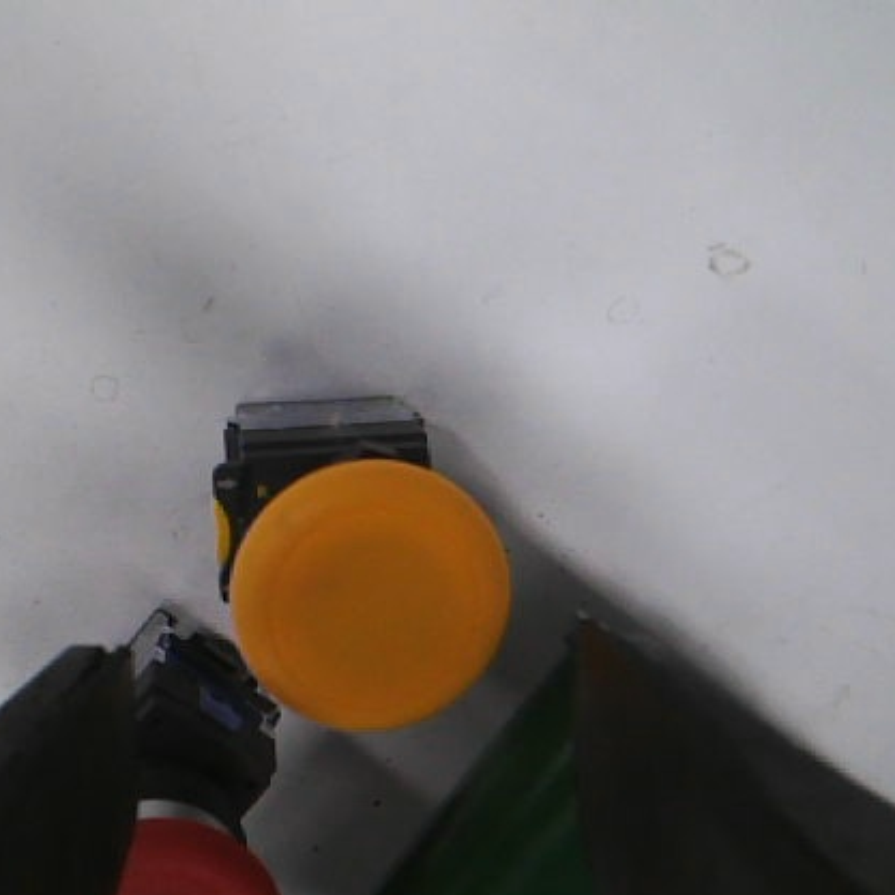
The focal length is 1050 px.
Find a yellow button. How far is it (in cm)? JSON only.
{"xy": [374, 569], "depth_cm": 14.3}
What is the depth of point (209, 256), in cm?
20.5
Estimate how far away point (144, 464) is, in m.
0.212
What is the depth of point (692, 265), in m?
0.219
